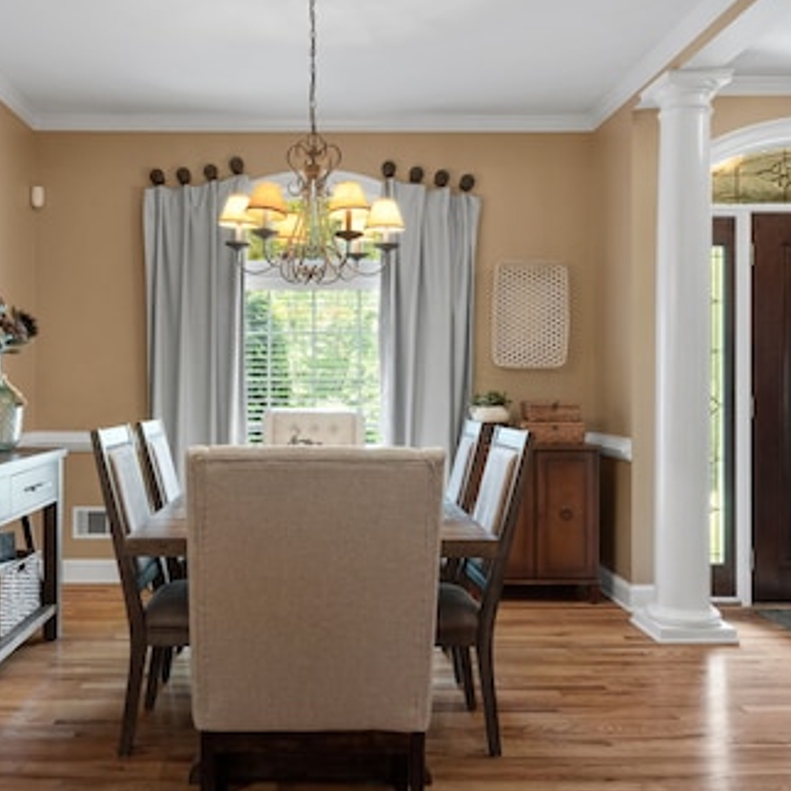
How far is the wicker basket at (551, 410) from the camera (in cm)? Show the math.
Edges: (521, 412), (582, 411)
True size ≈ 33.2 cm
Size in the image = √((582 - 521)² + (412 - 411)²) = 61 px
Focal length ≈ 880 px
Depth = focal length · true size / size in the image = 880 · 33.2 / 61 = 479.0 cm
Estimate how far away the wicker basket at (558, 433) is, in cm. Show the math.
Edges: (522, 427), (585, 426)
True size ≈ 33.8 cm
Size in the image = √((585 - 522)² + (427 - 426)²) = 63 px
Depth = focal length · true size / size in the image = 880 · 33.8 / 63 = 472.1 cm
